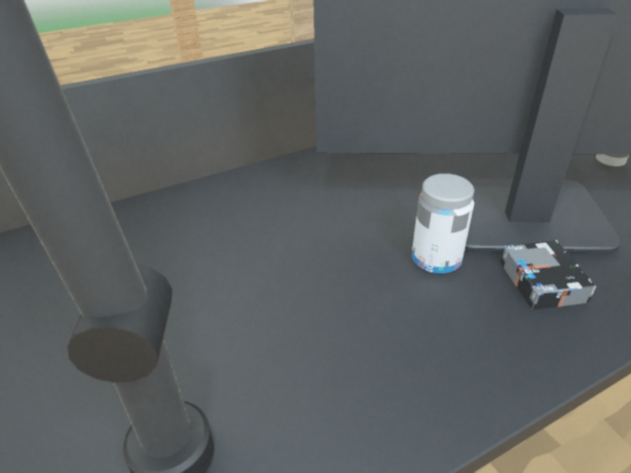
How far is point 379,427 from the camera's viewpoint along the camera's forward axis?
0.469 meters

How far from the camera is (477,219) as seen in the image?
70.4cm

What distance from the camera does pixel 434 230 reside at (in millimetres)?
589

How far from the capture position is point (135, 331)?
1.019 ft

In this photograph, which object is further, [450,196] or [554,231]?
[554,231]

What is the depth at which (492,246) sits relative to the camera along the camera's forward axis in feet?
2.156

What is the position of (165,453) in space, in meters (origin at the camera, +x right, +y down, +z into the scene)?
(-0.120, 0.175, 0.411)

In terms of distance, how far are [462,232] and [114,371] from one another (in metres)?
0.410

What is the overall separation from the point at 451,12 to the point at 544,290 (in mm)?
325

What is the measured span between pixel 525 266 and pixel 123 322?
465mm

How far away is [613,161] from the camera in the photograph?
82.4cm

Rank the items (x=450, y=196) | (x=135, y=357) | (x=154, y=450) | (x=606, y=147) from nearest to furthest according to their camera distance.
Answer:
(x=135, y=357)
(x=154, y=450)
(x=450, y=196)
(x=606, y=147)

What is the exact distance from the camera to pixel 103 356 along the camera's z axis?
0.321 metres

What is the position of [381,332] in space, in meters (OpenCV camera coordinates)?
(0.073, 0.106, 0.559)

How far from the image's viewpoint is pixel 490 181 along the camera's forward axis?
779 mm

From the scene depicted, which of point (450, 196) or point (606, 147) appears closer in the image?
point (450, 196)

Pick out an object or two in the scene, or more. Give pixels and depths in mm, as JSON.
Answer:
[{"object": "jar", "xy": [442, 222], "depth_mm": 578}, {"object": "box", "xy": [546, 275], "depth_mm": 585}]

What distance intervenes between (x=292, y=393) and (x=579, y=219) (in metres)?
0.471
